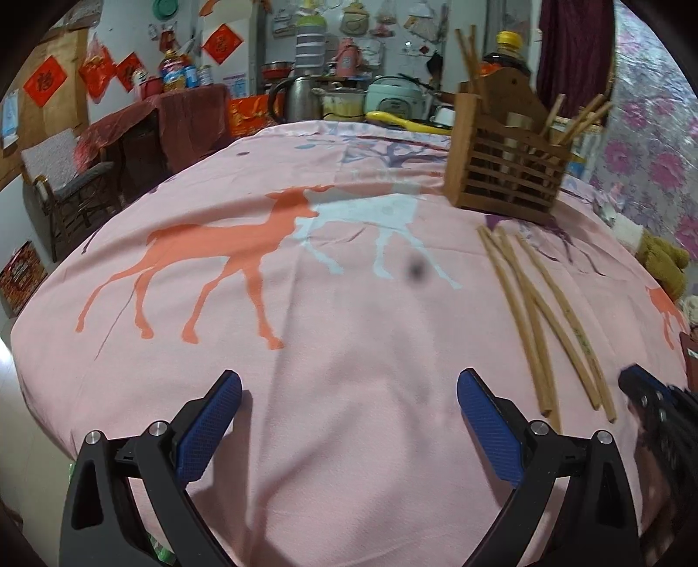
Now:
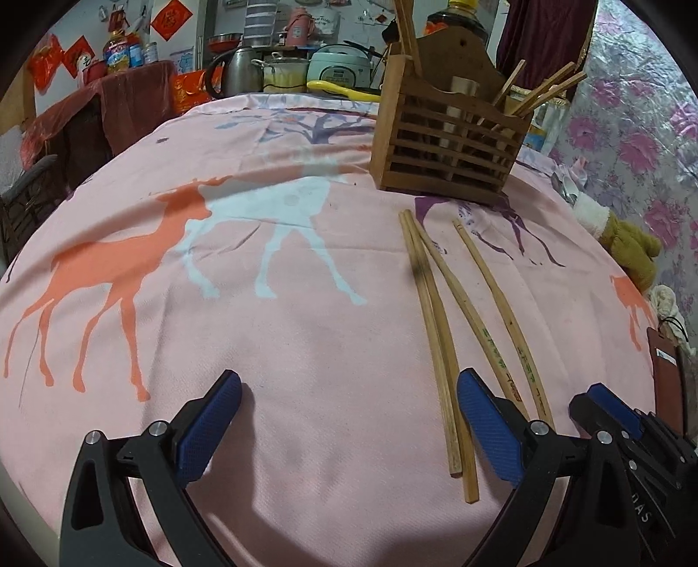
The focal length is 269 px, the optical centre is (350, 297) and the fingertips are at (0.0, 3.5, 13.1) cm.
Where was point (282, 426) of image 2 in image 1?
[414, 369]
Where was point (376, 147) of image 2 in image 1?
[449, 172]
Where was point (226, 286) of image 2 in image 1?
[349, 266]
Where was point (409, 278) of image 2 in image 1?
[492, 273]
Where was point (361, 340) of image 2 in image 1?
[464, 313]
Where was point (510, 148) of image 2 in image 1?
[556, 174]
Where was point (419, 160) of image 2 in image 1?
[487, 184]
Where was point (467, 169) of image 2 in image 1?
[524, 193]
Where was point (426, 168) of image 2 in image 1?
[492, 190]
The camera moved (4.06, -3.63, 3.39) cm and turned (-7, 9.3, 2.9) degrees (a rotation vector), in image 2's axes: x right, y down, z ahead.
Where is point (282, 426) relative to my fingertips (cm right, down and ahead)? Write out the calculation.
Same point in image 1: (414, 369)
Lens distortion: too large to triangulate
Estimated depth ≈ 10.4 cm
Right of the camera ≈ -2.9 cm
Down from the camera ≈ 5.6 cm
Offset = (right, down, depth) - fingertips = (-2.9, 5.6, 10.4) - (0.0, 3.5, 13.1) = (-2.9, 2.1, -2.7) cm
Between the fingers? maybe
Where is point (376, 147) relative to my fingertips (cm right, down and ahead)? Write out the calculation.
Same point in image 1: (449, 172)
Lens distortion: too large to triangulate
Estimated depth ≈ 24.9 cm
Right of the camera ≈ 2.7 cm
Down from the camera ≈ -15.7 cm
Offset = (right, down, depth) - fingertips = (2.7, -15.7, 24.9) - (0.0, 3.5, 13.1) = (2.7, -19.2, 11.8) cm
Between the fingers? no
